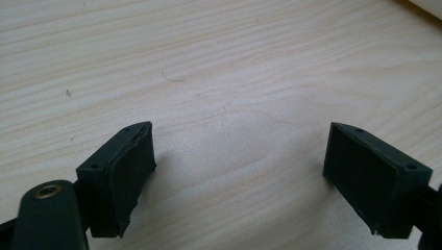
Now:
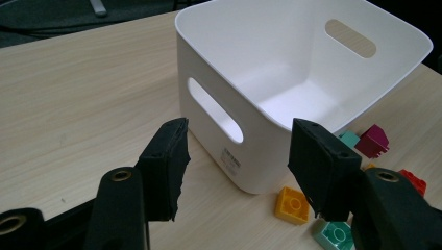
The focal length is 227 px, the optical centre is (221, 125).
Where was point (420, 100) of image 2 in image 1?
out of view
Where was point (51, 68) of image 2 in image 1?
out of view
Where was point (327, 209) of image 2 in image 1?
on the gripper
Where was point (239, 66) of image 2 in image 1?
out of view
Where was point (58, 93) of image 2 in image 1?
out of view
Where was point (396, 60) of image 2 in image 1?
out of view
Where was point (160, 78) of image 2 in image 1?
out of view
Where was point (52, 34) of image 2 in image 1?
out of view
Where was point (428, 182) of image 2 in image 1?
out of view
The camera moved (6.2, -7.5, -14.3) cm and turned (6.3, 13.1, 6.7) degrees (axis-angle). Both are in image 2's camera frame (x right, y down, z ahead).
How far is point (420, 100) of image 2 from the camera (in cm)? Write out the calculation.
Same point in image 1: out of view, so can't triangulate
Estimated depth ≈ 43.0 cm
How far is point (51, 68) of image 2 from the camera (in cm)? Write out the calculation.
Same point in image 1: out of view, so can't triangulate
Estimated depth ≈ 34.9 cm
